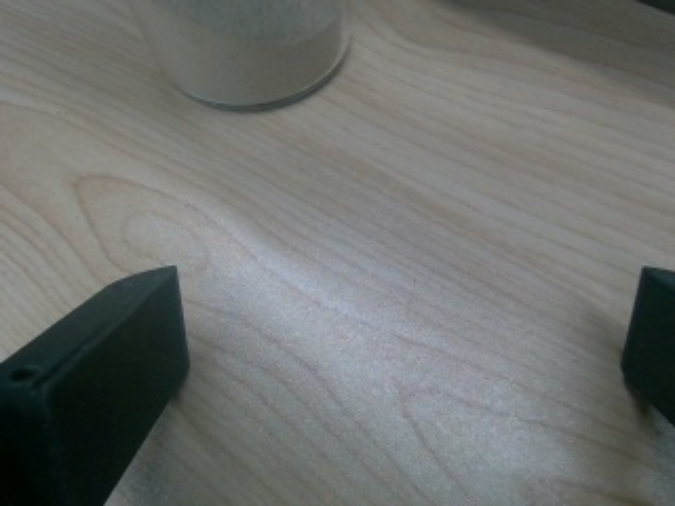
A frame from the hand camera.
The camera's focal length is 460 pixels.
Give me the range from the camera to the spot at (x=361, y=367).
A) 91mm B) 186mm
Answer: A)
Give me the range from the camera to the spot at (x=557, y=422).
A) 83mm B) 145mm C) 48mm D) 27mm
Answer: A)
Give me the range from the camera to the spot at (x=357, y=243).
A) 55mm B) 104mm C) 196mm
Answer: B)
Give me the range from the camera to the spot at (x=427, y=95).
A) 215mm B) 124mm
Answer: B)
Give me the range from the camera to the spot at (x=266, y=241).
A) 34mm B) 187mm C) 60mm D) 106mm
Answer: D)
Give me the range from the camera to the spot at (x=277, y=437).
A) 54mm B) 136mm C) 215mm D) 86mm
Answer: D)
